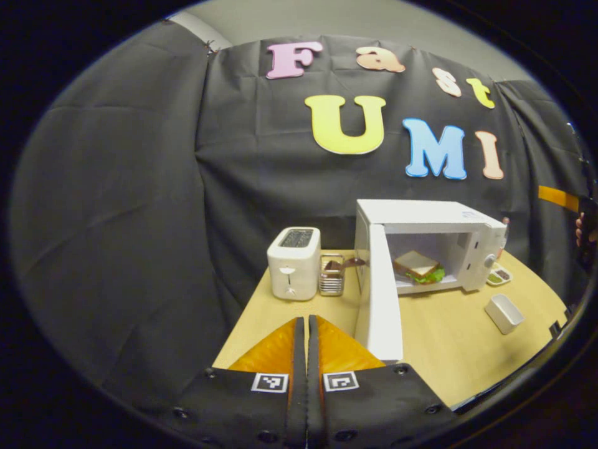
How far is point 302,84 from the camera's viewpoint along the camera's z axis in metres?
0.677

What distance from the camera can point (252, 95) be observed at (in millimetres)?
690

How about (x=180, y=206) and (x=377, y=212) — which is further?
(x=180, y=206)

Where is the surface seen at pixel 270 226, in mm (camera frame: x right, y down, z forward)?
(-131, 8, 894)

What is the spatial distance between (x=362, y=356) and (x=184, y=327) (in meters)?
0.851

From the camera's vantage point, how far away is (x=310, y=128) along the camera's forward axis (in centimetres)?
72.5

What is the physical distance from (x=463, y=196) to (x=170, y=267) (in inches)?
52.56

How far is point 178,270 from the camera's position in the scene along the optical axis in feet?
2.125

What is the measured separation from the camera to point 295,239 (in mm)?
605

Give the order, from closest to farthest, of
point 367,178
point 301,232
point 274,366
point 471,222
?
point 274,366 → point 471,222 → point 301,232 → point 367,178

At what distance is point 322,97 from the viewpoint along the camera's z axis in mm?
690

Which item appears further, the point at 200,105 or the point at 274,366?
the point at 200,105

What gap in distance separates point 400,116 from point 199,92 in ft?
2.978

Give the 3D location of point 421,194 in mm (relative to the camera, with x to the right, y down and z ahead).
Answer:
(550, -155, 767)

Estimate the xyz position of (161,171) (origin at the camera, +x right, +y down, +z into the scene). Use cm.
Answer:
(-47.7, -21.4, 55.0)

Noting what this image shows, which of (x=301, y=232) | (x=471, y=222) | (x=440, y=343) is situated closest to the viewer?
(x=440, y=343)

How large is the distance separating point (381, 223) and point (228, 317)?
3.394 ft

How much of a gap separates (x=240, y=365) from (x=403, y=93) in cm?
108.8

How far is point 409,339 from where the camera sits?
13.99 inches

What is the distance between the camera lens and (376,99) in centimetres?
66.5

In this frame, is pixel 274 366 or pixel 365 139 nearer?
pixel 274 366

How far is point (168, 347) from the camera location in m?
0.507

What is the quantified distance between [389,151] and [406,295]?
63.8 centimetres
